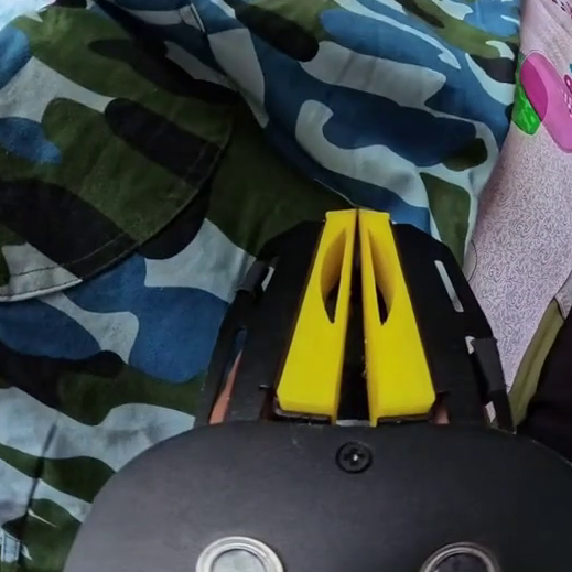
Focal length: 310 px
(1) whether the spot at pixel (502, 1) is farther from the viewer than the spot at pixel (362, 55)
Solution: Yes
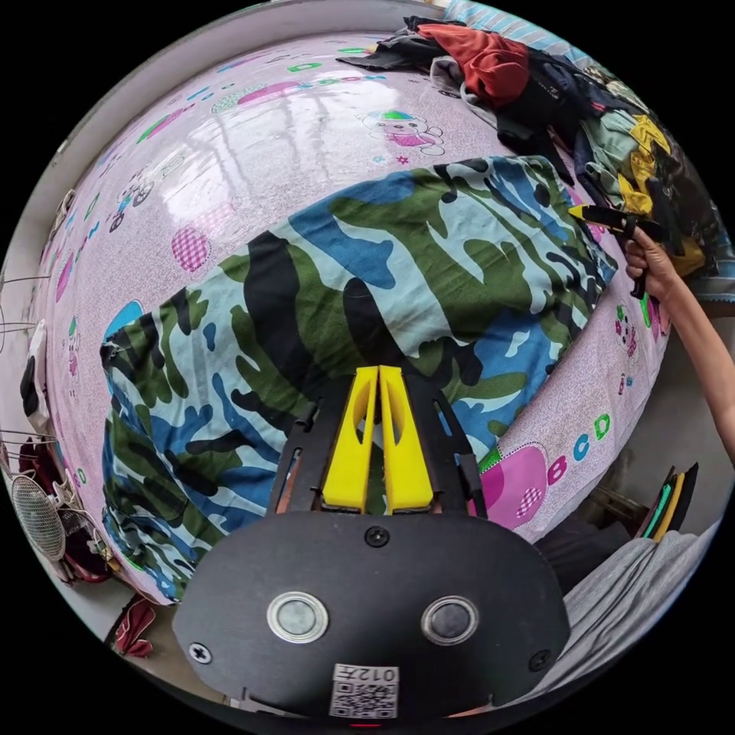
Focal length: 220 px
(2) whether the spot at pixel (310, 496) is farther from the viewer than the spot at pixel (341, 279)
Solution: No
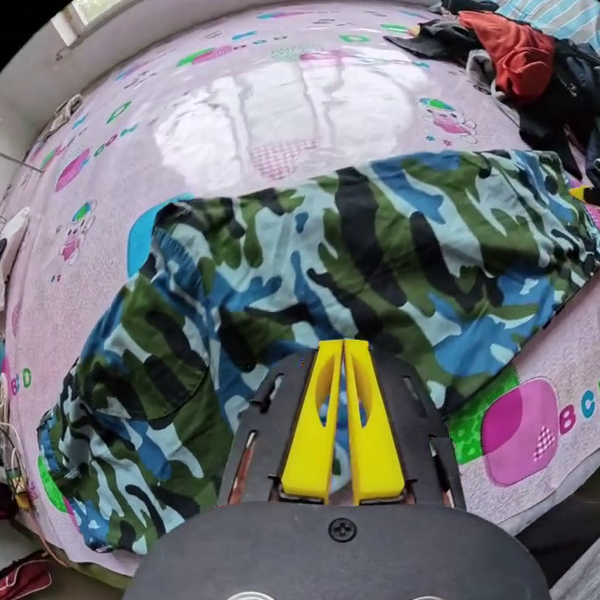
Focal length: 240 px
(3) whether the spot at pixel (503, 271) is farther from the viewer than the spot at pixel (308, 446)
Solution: Yes
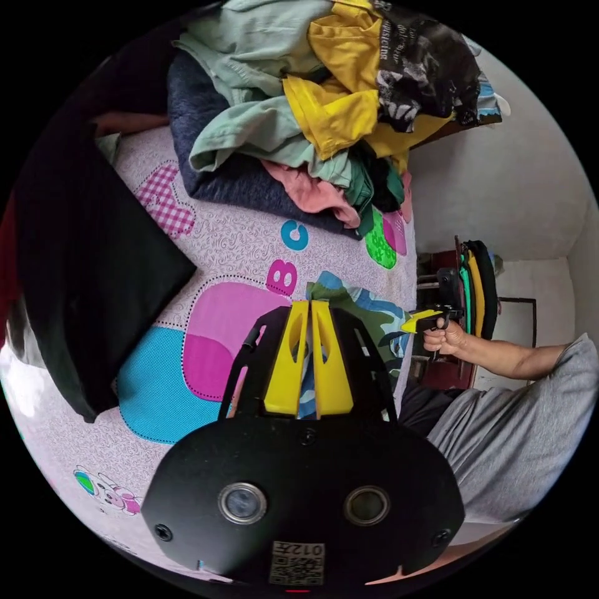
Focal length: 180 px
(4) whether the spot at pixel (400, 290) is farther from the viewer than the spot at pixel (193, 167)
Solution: Yes
